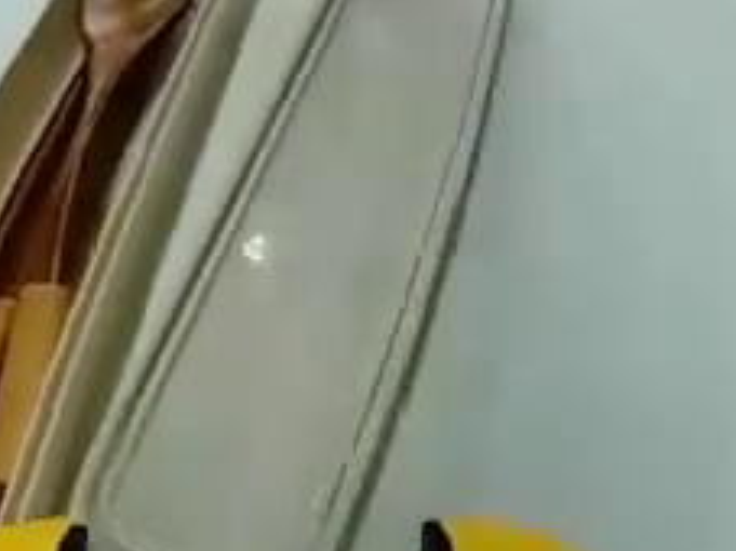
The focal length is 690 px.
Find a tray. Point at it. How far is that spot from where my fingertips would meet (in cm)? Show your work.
Where the fingertips would meet: at (264, 474), depth ≈ 12.4 cm
Tray: at (231, 465), depth ≈ 13.7 cm
Ahead = object depth - fingertip depth = 13.7 - 12.4 = 1.3 cm
Right of the fingertips ≈ -0.7 cm
Down from the fingertips ≈ 0.3 cm
Distance = √(ahead² + right² + down²) = √(1.3² + (-0.7)² + 0.3²) = 1.5 cm
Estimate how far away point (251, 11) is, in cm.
21.0
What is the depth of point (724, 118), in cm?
17.2
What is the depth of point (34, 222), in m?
0.163
